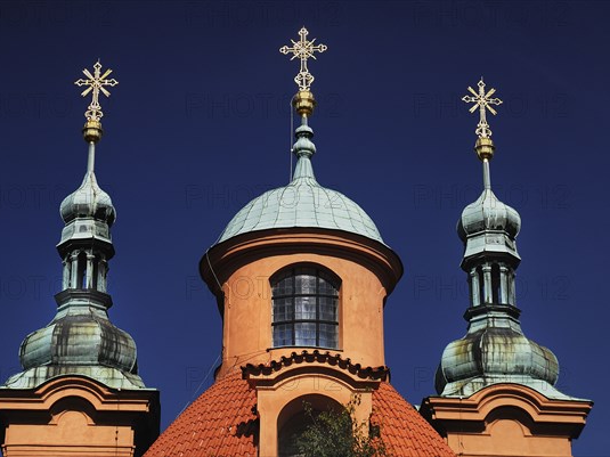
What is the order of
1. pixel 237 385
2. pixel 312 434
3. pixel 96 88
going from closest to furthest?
pixel 312 434
pixel 237 385
pixel 96 88

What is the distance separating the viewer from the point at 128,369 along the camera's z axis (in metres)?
38.1

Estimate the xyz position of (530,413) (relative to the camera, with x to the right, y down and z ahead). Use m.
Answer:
(4.47, 3.66, 37.58)

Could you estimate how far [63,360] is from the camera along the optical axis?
37731 mm

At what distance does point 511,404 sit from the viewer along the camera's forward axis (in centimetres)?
3761

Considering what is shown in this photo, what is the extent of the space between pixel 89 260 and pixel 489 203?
8.81 m

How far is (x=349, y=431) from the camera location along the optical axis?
93.8ft

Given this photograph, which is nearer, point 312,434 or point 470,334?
point 312,434

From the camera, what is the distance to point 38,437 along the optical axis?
36.9 m

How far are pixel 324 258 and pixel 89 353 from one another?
5087 mm

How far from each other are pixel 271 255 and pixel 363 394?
5647mm

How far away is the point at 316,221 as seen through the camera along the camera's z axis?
3722cm

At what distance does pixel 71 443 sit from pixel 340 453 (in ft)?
33.0

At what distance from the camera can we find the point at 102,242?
4005cm

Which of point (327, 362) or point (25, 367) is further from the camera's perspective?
point (25, 367)

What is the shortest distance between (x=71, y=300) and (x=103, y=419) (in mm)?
3201

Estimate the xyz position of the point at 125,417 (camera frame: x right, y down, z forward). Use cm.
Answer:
(-350, 370, 3702)

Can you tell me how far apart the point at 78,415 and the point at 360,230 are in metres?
6.65

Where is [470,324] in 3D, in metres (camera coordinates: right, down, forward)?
(3.48, 2.02, 39.95)

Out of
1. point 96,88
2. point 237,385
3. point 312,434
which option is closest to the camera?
point 312,434

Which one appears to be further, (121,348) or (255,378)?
(121,348)

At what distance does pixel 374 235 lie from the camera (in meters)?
38.1

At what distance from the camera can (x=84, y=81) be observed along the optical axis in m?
42.9
